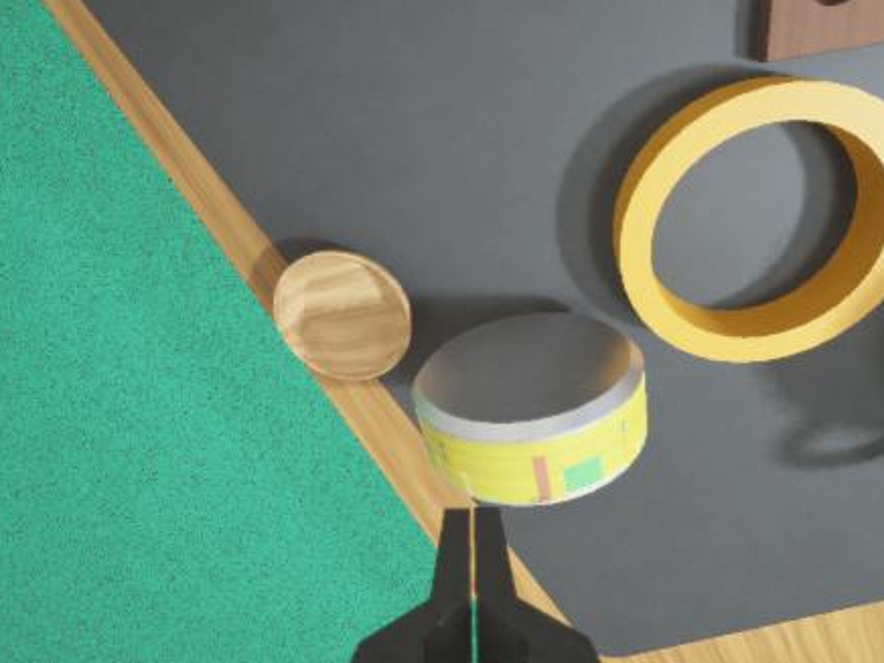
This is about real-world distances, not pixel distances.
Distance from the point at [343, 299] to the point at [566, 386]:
11.3 centimetres
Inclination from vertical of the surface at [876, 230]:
0 degrees
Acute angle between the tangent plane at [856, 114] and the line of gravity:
90 degrees
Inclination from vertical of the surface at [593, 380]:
0 degrees
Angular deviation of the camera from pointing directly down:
29 degrees
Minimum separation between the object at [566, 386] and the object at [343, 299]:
1.4 centimetres
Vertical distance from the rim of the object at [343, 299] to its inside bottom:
1.3 centimetres
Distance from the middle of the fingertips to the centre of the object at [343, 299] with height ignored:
6.9 centimetres
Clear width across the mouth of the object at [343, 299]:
5.8 centimetres
